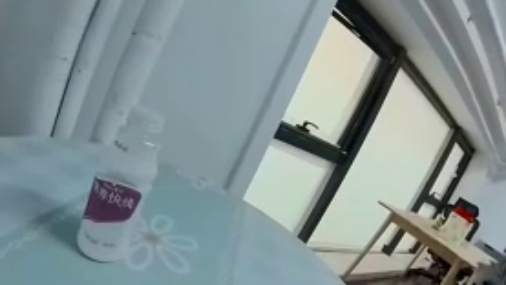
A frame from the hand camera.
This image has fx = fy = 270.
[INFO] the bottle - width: 2.1 inches
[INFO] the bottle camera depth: 11.3 inches
